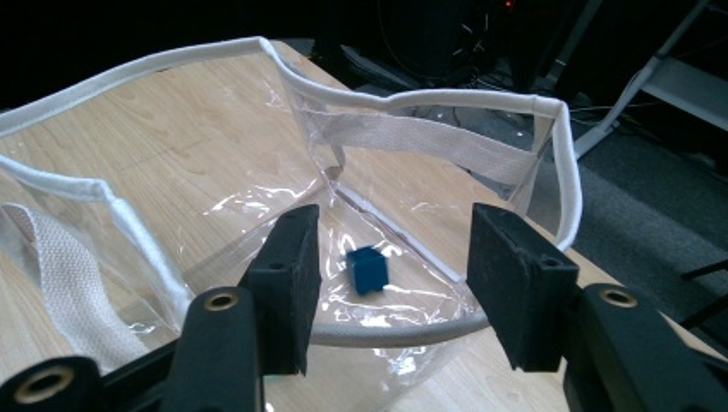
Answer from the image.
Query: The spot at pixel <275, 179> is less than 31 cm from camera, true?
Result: no
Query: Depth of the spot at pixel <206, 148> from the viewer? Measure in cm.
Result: That's 42 cm.
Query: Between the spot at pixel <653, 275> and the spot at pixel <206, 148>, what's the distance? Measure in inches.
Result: It's about 55 in.
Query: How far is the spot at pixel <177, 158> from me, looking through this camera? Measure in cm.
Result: I'd estimate 40 cm.
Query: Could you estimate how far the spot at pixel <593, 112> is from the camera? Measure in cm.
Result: Looks like 172 cm.
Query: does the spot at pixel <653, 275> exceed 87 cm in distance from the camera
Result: yes
